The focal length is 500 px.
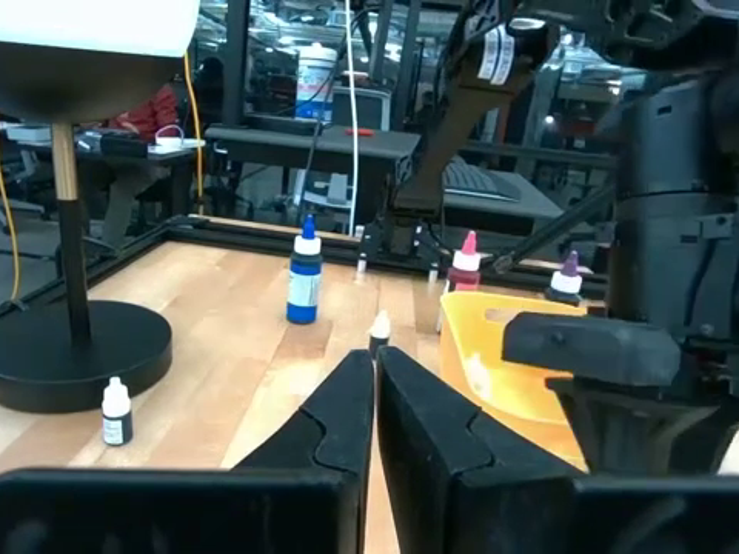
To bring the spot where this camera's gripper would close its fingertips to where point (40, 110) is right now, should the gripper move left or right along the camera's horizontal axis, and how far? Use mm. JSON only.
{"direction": "left", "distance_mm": 210}

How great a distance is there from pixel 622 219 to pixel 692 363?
0.228ft

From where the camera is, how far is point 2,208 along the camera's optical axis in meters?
2.485

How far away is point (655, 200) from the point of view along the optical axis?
0.226 metres

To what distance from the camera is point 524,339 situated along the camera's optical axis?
20.8 cm

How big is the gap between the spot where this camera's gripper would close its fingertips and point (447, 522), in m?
0.050

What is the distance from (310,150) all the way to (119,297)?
1.963 feet

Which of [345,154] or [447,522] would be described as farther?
[345,154]

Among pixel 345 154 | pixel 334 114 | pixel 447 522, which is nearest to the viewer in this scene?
pixel 447 522

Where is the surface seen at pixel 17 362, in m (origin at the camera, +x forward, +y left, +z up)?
(0.356, 0.268, -0.065)

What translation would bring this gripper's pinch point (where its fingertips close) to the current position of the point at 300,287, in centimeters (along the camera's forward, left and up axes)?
(41.9, 7.5, 0.9)

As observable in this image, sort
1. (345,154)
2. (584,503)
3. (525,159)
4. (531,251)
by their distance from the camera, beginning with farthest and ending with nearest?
(525,159) > (345,154) > (531,251) > (584,503)

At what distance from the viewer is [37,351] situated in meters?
0.373

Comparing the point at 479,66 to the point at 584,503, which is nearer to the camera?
the point at 584,503

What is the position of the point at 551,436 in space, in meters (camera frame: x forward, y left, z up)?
(0.295, -0.105, -0.092)

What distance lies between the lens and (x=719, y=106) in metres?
0.209

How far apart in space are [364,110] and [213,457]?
1.269 meters

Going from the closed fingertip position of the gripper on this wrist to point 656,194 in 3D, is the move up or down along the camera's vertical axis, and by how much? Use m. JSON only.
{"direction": "up", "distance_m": 0.056}

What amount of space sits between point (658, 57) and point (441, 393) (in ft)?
0.731

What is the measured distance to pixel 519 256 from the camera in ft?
2.538

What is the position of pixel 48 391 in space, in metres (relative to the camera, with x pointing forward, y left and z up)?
(0.342, 0.233, -0.083)

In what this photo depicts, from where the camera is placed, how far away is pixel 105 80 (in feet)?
0.967

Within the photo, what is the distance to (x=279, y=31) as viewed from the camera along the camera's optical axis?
289.5 centimetres

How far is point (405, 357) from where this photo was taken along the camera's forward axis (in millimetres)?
99

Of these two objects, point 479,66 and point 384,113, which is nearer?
point 479,66

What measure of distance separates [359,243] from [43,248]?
2.159 meters

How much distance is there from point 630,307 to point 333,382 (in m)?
0.190
